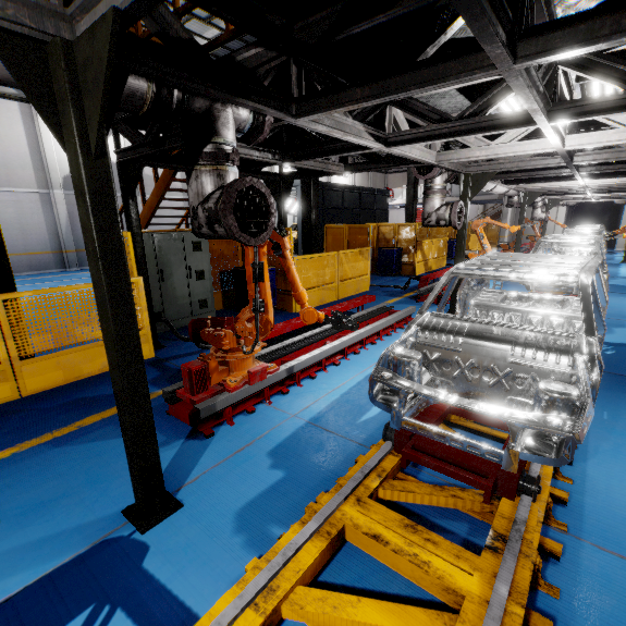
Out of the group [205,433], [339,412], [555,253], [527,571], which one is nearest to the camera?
[527,571]

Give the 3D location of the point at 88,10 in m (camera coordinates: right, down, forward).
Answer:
(-1.26, -1.70, 2.03)

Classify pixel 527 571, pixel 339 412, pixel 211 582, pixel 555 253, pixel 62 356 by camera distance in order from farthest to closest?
pixel 555 253 > pixel 62 356 > pixel 339 412 > pixel 211 582 > pixel 527 571

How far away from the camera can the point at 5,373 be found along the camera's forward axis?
4884 millimetres

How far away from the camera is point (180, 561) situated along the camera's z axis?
251 cm

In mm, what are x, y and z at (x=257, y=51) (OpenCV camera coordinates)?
(-500, -2354, 3233)

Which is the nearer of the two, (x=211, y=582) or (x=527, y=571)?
(x=527, y=571)

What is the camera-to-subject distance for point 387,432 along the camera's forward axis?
3383mm

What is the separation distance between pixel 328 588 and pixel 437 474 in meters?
1.55

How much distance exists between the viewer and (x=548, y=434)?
261 centimetres

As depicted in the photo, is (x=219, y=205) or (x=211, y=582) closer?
(x=211, y=582)

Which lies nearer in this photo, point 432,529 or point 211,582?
point 211,582

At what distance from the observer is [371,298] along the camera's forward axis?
8450 millimetres

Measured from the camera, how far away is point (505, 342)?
3346 millimetres

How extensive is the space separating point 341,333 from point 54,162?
19242 millimetres

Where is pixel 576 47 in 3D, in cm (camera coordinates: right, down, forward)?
(166, -166, 223)

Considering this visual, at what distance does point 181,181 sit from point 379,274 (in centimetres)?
985

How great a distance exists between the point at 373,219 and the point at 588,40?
2339 centimetres

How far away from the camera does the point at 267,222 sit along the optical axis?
338 cm

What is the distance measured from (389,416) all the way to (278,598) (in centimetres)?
264

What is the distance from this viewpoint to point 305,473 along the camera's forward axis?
3.39 meters

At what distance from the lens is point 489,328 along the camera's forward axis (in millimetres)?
3558

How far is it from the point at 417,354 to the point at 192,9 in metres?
4.99
